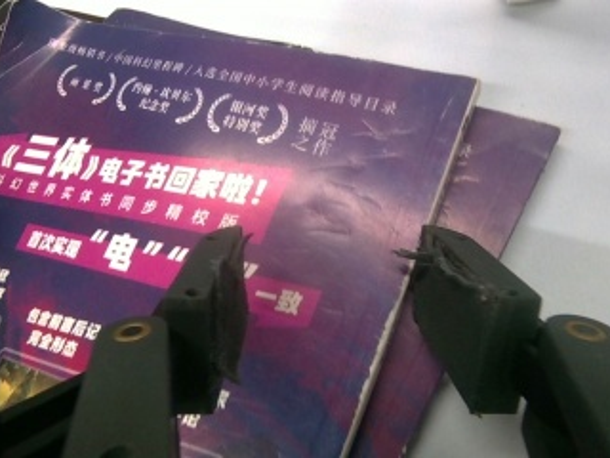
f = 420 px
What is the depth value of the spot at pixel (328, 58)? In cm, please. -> Roughly 13.1cm.
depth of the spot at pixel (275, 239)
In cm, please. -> It's 11.7cm away.
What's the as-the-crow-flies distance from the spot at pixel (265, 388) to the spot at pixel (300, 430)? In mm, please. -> 13mm
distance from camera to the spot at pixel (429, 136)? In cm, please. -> Somewhere near 11.6cm.
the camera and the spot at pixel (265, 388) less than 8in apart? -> Yes
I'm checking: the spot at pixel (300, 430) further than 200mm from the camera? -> No
